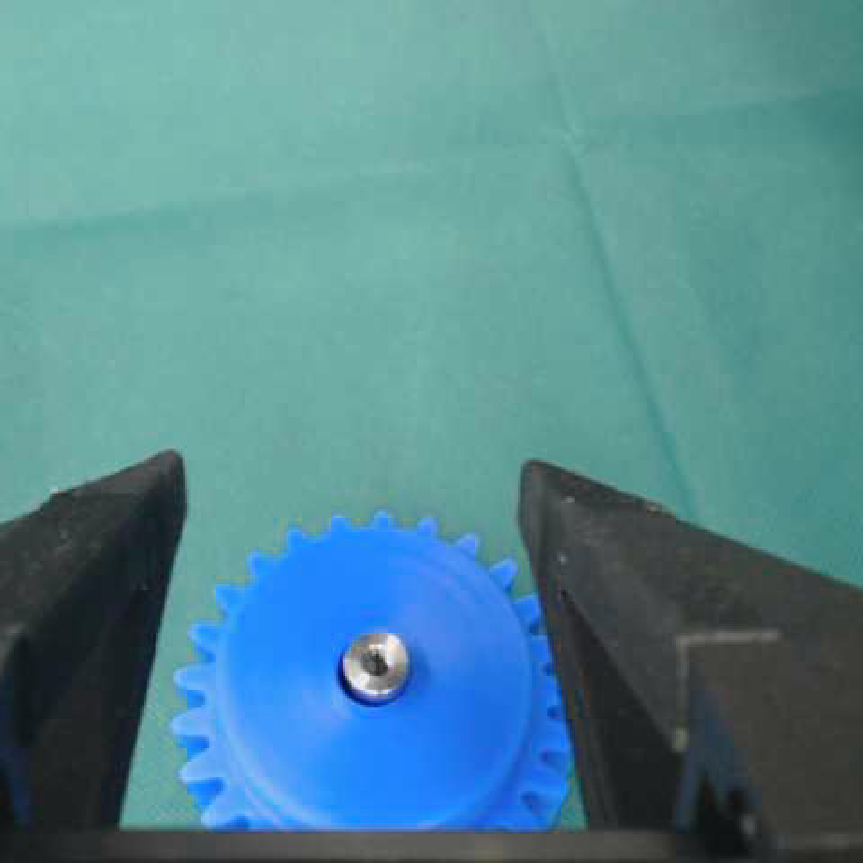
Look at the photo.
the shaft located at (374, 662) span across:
1.3 centimeters
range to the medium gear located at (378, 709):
21.0 centimeters
